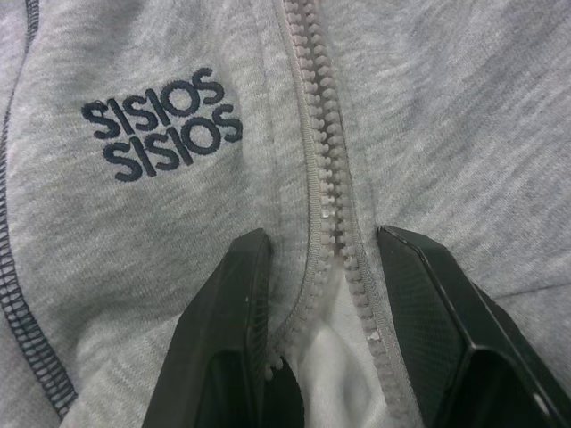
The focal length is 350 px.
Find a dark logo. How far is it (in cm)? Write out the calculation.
Pixel: (155, 143)
Edge pixels: (153, 89), (177, 168)
Apparent size = sqrt((177 - 153)^2 + (168 - 89)^2) = 83 px
True size ≈ 2.5 cm
Distance = focal length * true size / apparent size = 350 * 2.5 / 83 = 10.5 cm
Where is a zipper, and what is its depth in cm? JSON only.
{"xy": [332, 218], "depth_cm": 10.2}
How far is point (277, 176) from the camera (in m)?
0.102
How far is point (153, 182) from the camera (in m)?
0.100
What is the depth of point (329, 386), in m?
0.091
